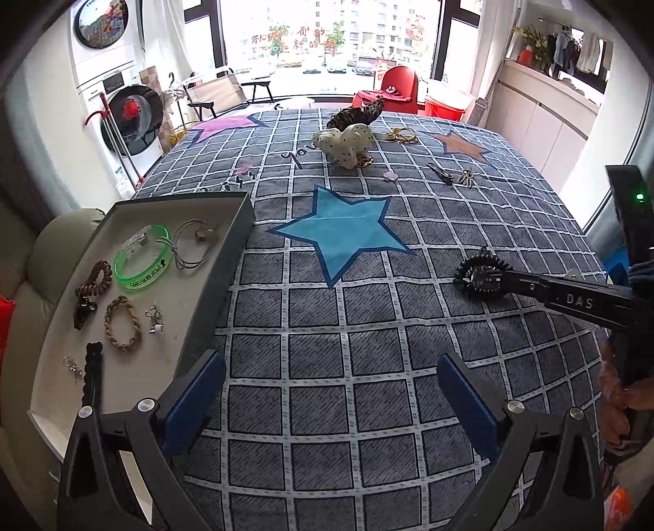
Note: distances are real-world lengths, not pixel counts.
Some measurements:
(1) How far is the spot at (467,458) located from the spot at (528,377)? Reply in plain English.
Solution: Straight-line distance, the spot at (467,458) to the spot at (528,377): 3.5 inches.
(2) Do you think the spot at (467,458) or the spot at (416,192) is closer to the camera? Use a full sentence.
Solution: From the camera's viewpoint, the closer of the spot at (467,458) and the spot at (416,192) is the spot at (467,458).
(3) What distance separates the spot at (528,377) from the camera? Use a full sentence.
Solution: The spot at (528,377) has a depth from the camera of 6.0 inches.
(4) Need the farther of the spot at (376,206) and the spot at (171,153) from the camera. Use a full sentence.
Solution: Between the spot at (376,206) and the spot at (171,153), the object deeper in the scene is the spot at (171,153).
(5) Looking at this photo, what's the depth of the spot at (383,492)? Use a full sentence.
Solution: Measured from the camera, the spot at (383,492) is 4.6 inches away.
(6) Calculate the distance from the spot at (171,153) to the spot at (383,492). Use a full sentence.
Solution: The vector from the spot at (171,153) to the spot at (383,492) has a length of 22.5 inches.
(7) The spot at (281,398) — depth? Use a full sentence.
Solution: In camera coordinates, the spot at (281,398) has a depth of 6.1 inches.
